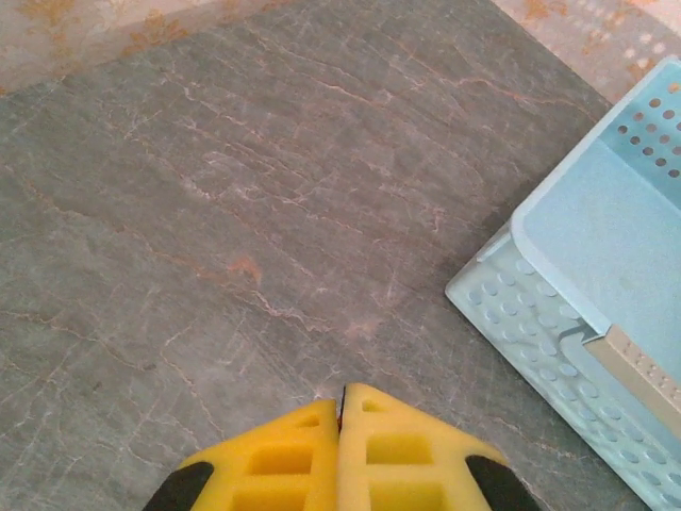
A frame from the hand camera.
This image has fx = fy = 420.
Which has the larger depth value, the point at (188, 44) or the point at (640, 397)?
A. the point at (188, 44)
B. the point at (640, 397)
-> A
please estimate depth for the point at (468, 26)
A. 429 mm
B. 275 mm
C. 668 mm
-> A
dist the point at (530, 443) to the point at (468, 26)?
A. 245 mm
B. 151 mm
C. 395 mm
-> C
Depth of the point at (364, 183) from the viewer?
A. 526 mm
B. 292 mm
-> B
distance camera the point at (530, 443)
A. 129 mm
B. 240 mm
-> B
For this image, determine the depth of the point at (31, 240).
A. 212 mm
B. 672 mm
C. 377 mm
-> A
